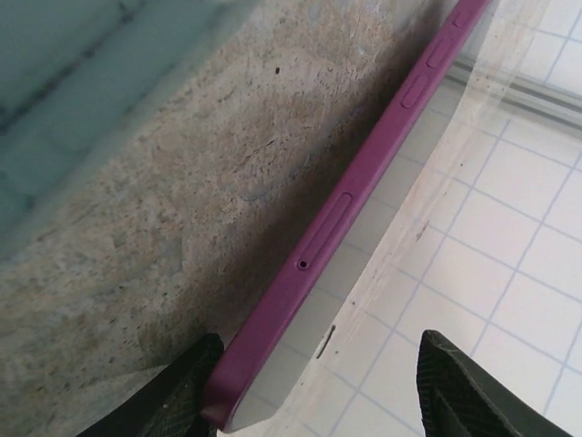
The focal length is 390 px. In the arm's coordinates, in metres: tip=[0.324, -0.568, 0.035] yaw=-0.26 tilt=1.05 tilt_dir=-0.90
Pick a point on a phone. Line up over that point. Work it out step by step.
Phone: at (326, 247)
Spot straight below the gripper: (246, 299)
Offset right in the picture ≈ 0.014 m
Offset up in the picture ≈ 0.025 m
Picture right, in the arm's axes = (cos(yaw), sin(yaw)) = (cos(-0.26), sin(-0.26)) = (0.966, -0.257)
Picture up, in the arm's axes = (-sin(yaw), cos(yaw)) = (0.257, 0.966)
Move = offset right × picture right + offset up × picture up = 0.014 × (0.966, -0.257) + 0.025 × (0.257, 0.966) = (0.020, 0.021) m
New position = tip + move = (0.324, -0.568) + (0.020, 0.021) = (0.344, -0.547) m
Length of the move = √(0.020² + 0.021²) = 0.029 m
Lined up before the move (within 0.02 m)? 0.029 ≥ 0.02, so no
